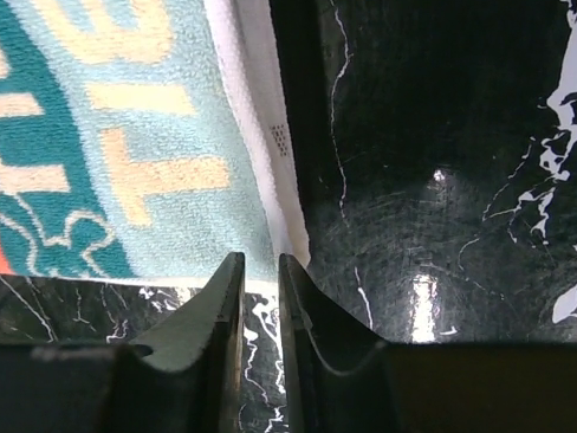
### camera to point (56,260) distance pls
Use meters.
~0.18 meters

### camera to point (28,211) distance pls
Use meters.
~0.17 meters

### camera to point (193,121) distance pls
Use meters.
~0.14 meters

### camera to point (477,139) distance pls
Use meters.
~0.14 meters

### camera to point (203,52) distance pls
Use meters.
~0.12 meters

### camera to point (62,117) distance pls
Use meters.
~0.15 meters

